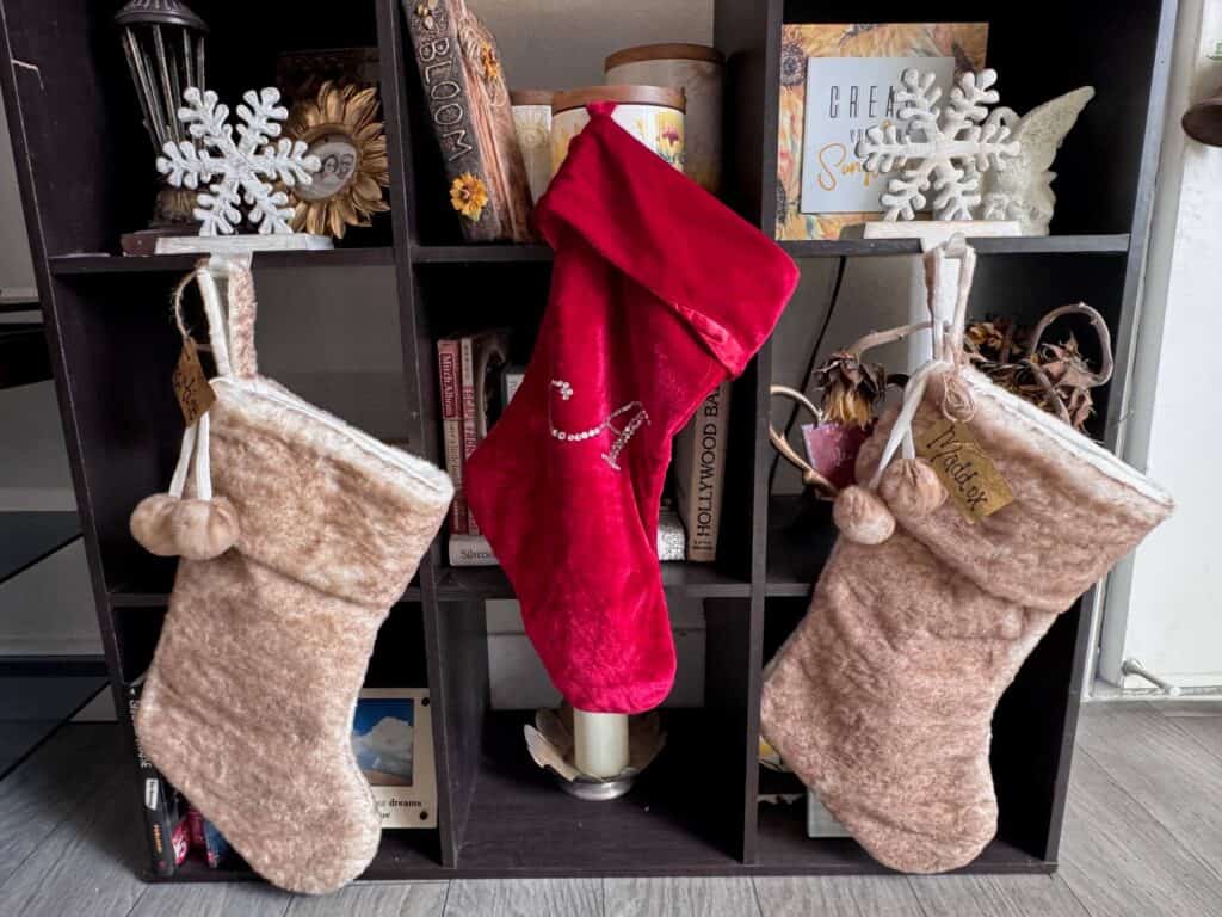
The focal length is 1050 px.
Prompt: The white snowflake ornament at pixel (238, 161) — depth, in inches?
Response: approximately 34.0 inches

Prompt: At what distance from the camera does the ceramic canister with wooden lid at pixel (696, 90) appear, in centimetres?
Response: approximately 93.0 centimetres

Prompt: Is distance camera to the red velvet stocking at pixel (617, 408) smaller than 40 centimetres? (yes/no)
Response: no

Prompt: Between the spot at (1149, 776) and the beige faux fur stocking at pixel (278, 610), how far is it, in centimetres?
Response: approximately 91.0 centimetres

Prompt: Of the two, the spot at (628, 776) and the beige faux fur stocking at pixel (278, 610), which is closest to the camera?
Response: the beige faux fur stocking at pixel (278, 610)

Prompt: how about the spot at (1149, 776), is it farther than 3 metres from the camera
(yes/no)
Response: no

